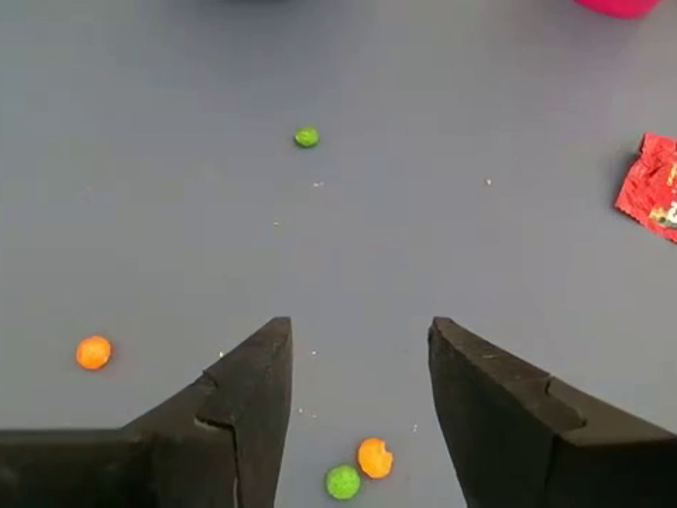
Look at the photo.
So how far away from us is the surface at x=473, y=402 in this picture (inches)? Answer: approximately 3.3 in
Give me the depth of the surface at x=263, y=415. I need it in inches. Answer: approximately 2.8 in
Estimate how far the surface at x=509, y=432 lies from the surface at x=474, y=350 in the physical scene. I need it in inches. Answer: approximately 0.7 in
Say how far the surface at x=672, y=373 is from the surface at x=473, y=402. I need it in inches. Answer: approximately 9.6 in
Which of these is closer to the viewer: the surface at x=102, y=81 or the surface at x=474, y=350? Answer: the surface at x=474, y=350
